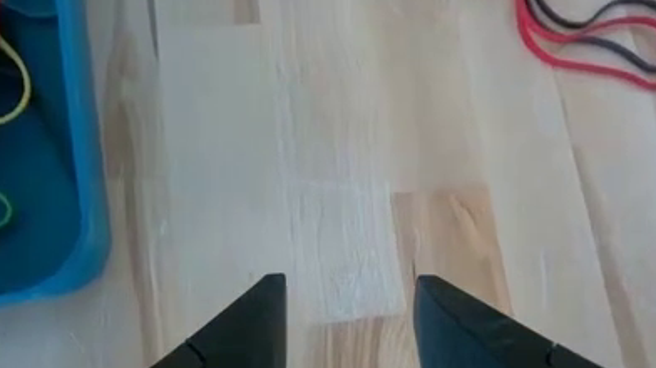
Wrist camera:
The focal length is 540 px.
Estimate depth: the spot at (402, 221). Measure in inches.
8.8
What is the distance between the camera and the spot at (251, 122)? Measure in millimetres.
223
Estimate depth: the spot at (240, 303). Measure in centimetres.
8.8
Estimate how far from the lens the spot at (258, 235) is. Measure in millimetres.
211
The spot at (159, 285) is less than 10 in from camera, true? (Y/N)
Y
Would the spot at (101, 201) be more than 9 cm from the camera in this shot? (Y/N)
Y
